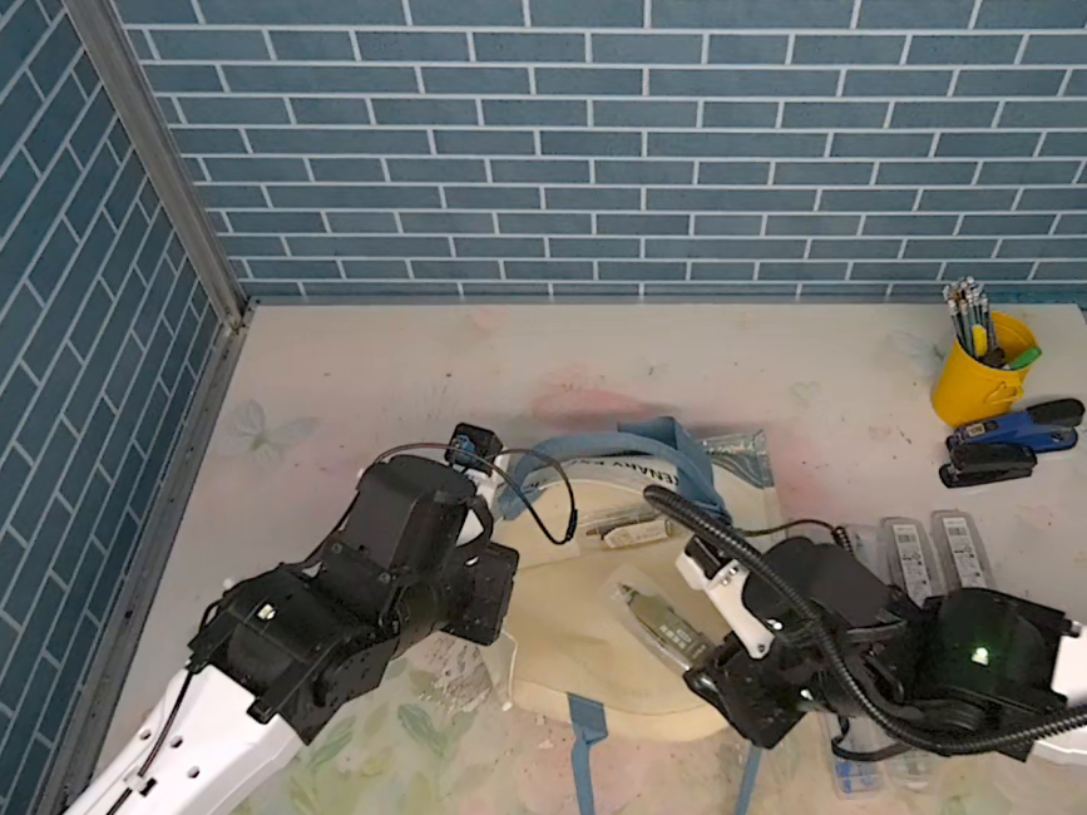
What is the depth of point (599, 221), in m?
1.187
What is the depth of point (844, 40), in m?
0.991
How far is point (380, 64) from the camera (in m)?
1.014
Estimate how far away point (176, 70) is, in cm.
102.1
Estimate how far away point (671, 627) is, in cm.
73.8
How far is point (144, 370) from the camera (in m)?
1.072
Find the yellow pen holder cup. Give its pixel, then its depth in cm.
(968, 391), 104.6 cm
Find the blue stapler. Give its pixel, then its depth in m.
(1052, 424), 1.072 m
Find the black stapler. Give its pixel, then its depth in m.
(971, 463), 1.048 m
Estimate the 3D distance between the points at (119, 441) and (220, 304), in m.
0.286
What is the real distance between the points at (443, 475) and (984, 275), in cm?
93.3
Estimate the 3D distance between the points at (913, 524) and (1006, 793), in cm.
27.9
